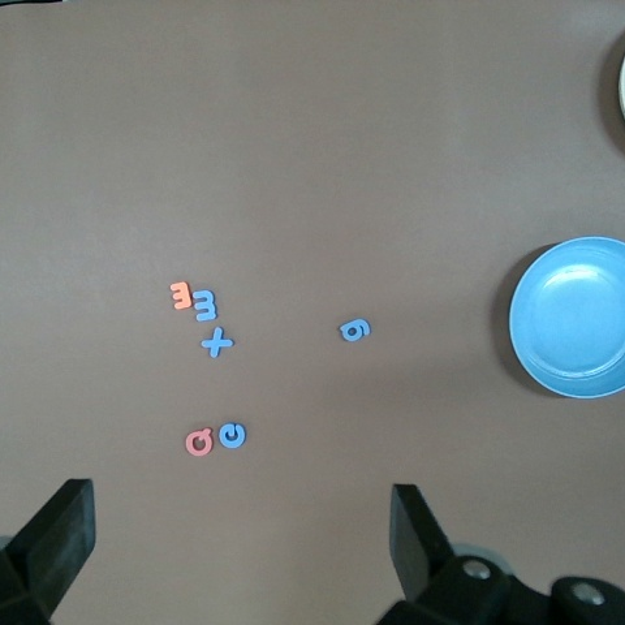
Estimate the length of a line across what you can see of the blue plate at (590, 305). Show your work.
Real size ≈ 19.7 cm
Edge pixels: (589, 237), (589, 397)
Apparent size = 397 - 237 = 160 px
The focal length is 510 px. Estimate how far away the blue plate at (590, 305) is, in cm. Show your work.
Depth = focal length * real size / apparent size = 510 * 19.7 / 160 = 62.8 cm
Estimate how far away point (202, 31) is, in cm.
60.8
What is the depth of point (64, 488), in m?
0.150
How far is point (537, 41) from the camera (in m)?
0.610
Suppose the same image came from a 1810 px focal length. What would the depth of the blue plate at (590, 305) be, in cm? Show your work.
Depth = focal length * real size / apparent size = 1810 * 19.7 / 160 = 222.9 cm
